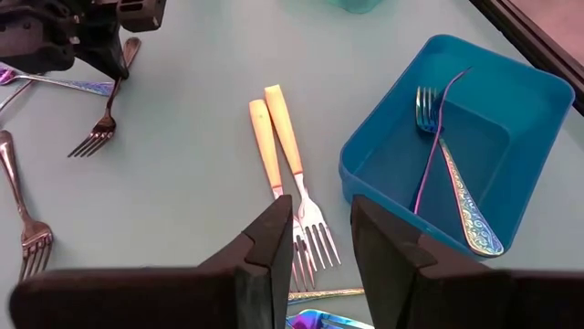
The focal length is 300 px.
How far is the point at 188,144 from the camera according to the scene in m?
0.315

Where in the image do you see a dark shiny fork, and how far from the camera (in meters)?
(106, 122), 0.330 meters

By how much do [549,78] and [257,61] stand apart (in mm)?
295

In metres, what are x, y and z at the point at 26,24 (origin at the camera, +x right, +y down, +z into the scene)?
(-0.203, -0.107, 0.227)

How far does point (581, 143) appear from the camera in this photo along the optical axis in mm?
293

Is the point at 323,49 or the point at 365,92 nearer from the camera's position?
the point at 365,92

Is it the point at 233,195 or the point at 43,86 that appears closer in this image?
the point at 233,195

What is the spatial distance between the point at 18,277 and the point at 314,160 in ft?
0.925

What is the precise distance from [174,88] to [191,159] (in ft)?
0.351

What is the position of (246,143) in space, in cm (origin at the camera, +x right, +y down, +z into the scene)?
(-4.5, -2.1, 31.2)

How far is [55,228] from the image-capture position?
275mm

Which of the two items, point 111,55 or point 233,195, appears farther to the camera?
point 111,55

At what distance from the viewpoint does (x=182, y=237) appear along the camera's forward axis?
0.266 metres

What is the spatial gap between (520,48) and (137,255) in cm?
47.8

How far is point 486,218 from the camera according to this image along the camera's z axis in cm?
24.4

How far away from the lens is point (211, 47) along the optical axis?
1.278 feet

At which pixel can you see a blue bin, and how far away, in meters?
[383, 174], 0.284 meters

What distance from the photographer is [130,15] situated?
264 mm

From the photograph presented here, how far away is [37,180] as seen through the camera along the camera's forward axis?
302 mm
